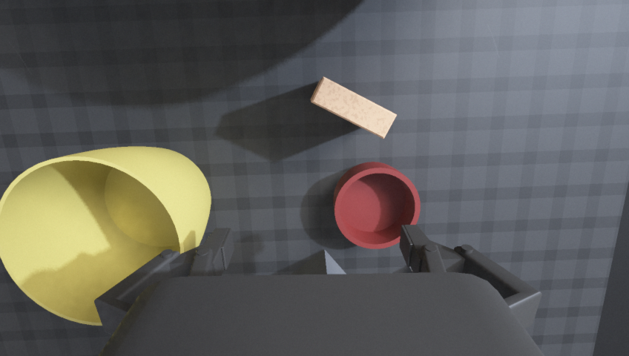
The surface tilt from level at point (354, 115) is 0°.
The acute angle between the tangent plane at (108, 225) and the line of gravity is 11°.
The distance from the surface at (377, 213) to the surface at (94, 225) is 8 in.
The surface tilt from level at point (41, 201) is 86°.
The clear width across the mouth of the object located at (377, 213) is 2 in.
